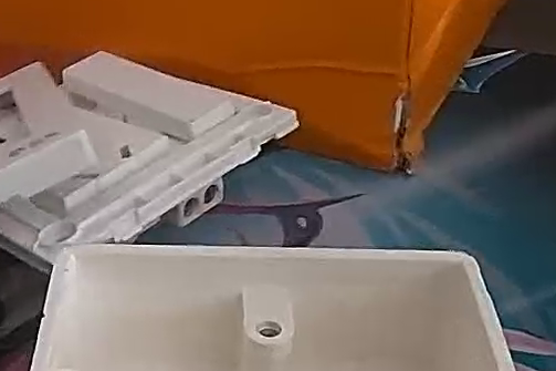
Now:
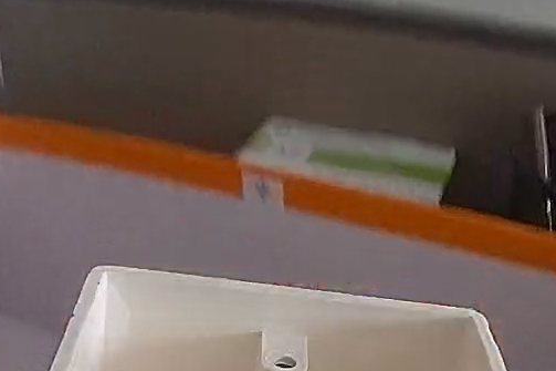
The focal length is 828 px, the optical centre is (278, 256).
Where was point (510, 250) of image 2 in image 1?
out of view
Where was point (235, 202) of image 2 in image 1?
out of view
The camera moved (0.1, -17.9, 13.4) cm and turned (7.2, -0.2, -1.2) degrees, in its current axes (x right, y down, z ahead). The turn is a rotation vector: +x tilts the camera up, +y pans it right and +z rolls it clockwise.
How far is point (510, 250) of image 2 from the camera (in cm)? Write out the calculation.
Same point in image 1: out of view, so can't triangulate
Estimated depth ≈ 24.7 cm
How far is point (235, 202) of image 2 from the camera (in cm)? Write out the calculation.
Same point in image 1: out of view, so can't triangulate
Estimated depth ≈ 28.5 cm
